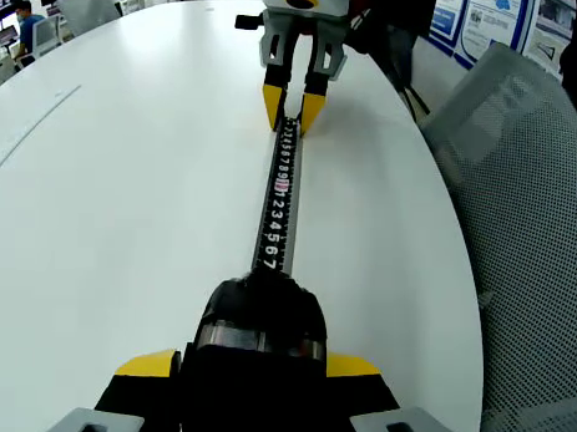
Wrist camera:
nearest to cam (the spot at pixel (367,132)|the spot at pixel (77,219)):
the spot at pixel (77,219)
the spot at pixel (208,252) distance from lens:
17.7 cm
farther from viewpoint the spot at pixel (420,324) vs the spot at pixel (465,166):
the spot at pixel (465,166)
greater camera distance (the spot at pixel (439,136), the spot at pixel (343,137)):
the spot at pixel (439,136)
direct distance the spot at pixel (465,166)–the spot at pixel (367,132):
14.4 cm
the spot at pixel (77,219) distance from the spot at pixel (420,324):
28.7 cm
